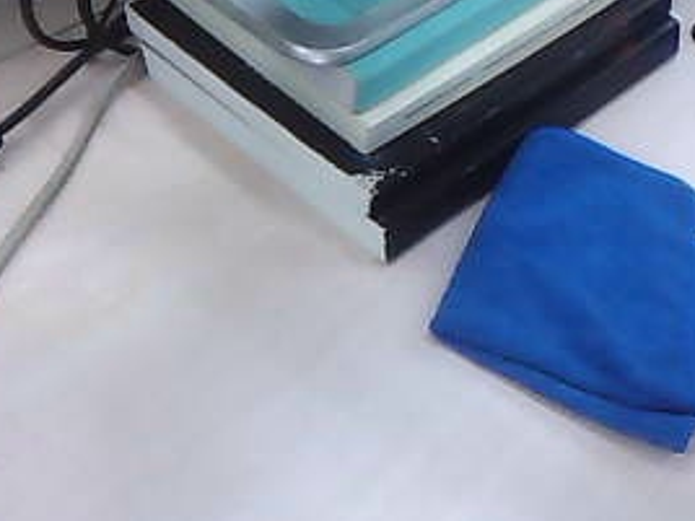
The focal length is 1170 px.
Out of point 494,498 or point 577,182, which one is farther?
point 577,182

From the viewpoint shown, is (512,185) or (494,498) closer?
(494,498)

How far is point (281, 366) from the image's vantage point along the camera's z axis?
2.067 ft

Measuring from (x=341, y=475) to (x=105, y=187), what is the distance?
233 millimetres

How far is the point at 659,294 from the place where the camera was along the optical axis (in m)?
0.654

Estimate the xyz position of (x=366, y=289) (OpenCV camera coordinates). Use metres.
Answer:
(0.011, 0.016, 0.664)

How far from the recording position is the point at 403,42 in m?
0.652

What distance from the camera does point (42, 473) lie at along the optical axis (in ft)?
1.929

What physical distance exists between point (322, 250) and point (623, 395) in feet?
0.628

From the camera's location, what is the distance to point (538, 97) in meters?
0.716

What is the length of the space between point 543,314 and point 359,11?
0.650 ft

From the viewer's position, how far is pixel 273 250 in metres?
0.681

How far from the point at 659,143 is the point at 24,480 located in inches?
16.87

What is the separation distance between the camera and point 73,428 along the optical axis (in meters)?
0.603

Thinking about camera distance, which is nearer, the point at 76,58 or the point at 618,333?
the point at 618,333

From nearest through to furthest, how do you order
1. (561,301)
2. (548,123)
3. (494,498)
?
(494,498)
(561,301)
(548,123)

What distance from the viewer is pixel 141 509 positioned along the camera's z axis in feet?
1.890

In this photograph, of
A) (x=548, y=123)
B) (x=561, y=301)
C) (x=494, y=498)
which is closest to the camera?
(x=494, y=498)

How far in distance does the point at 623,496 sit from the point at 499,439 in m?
0.070

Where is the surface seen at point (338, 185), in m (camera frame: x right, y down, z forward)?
(-0.005, -0.042, 0.662)

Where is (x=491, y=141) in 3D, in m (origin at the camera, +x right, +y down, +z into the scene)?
(0.085, -0.071, 0.697)

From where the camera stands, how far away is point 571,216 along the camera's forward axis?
679 millimetres

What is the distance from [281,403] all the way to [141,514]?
0.087 m
